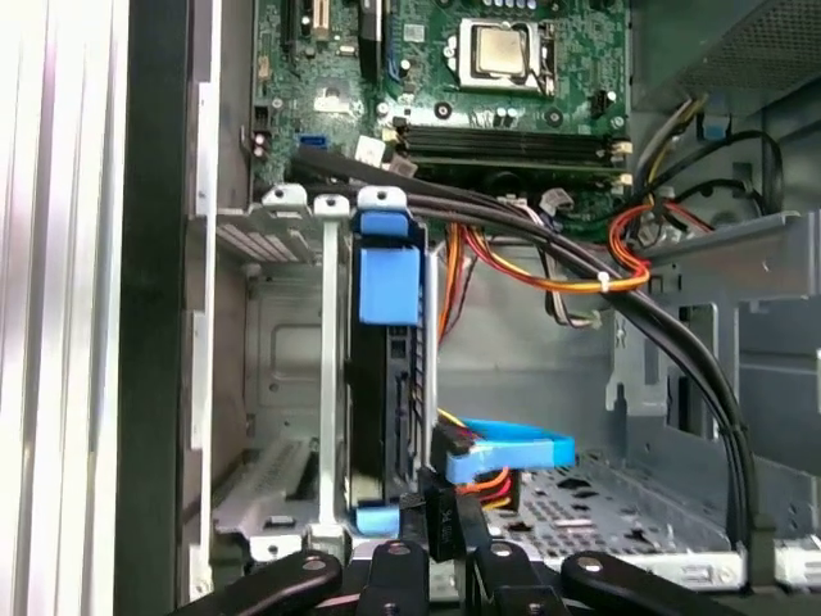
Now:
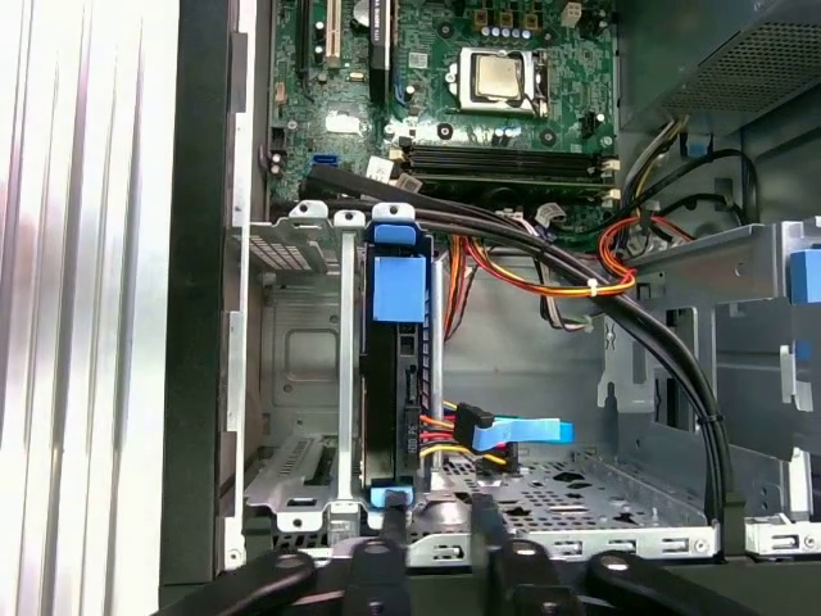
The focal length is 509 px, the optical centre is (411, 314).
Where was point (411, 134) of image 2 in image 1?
[406, 113]
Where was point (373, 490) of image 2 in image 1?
[360, 512]
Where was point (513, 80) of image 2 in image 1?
[518, 54]
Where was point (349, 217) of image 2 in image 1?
[331, 204]
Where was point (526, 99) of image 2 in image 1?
[531, 75]
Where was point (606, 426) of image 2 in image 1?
[613, 428]
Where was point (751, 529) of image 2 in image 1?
[780, 555]
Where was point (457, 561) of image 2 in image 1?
[450, 596]
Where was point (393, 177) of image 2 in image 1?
[385, 160]
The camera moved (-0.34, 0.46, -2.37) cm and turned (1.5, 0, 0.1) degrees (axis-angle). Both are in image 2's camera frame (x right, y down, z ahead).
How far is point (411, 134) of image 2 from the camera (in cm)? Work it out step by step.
Match in image 1: (406, 113)
Lens distortion: small
Without the rotation = (406, 113) rotated by (-1.5, 0, -0.1) degrees = (406, 128)
Disparity in y = 128 − 134 = -6 px, too small to triangulate
Depth by eye ≈ 35.0 cm
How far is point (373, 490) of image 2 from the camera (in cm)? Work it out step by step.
Match in image 1: (360, 512)
Lens distortion: small
Without the rotation = (360, 512) rotated by (-1.5, 0, -0.1) degrees = (360, 528)
Disparity in y = 528 − 490 = 38 px
Pixels from centre = 528 − 314 = 214 px
Depth = (focal length × move down − pixels from centre × move ahead) ÷ disparity = (509 × 0.46 − 214 × (-2.37)) ÷ 38 = (234.14 − (-507.18)) ÷ 38 = 741.32 ÷ 38 = 19.5 cm
